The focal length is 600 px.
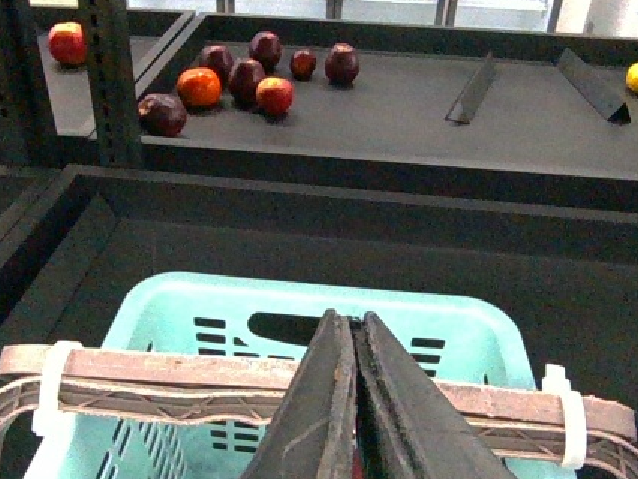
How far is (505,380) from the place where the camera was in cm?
40.1

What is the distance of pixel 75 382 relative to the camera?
24.0cm

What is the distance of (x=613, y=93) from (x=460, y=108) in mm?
344

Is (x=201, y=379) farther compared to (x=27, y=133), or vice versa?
(x=27, y=133)

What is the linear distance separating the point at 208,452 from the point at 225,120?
34.37 inches

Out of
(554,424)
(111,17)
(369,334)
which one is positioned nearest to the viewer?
(369,334)

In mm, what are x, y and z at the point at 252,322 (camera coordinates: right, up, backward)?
(-53, -65, -476)

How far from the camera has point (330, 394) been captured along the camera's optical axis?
0.261 feet

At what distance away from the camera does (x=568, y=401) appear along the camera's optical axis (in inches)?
9.24

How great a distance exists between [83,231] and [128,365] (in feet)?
1.93

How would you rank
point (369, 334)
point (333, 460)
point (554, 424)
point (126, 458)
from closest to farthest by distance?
point (333, 460), point (369, 334), point (554, 424), point (126, 458)

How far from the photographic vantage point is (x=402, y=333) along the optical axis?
0.45 m

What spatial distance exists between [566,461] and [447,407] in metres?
0.18

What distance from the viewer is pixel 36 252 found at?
70.9 cm

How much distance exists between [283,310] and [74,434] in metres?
0.18

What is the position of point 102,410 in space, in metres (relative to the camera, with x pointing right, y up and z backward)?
(-0.088, -0.069, -0.242)

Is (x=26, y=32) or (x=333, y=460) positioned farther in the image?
(x=26, y=32)

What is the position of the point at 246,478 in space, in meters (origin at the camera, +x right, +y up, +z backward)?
(-0.008, -0.027, -0.069)

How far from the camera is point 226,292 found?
0.46 m

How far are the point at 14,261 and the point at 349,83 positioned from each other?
0.98 meters

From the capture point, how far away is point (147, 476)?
1.409 ft

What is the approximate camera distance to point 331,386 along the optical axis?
81 mm

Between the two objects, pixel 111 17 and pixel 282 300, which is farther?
pixel 111 17
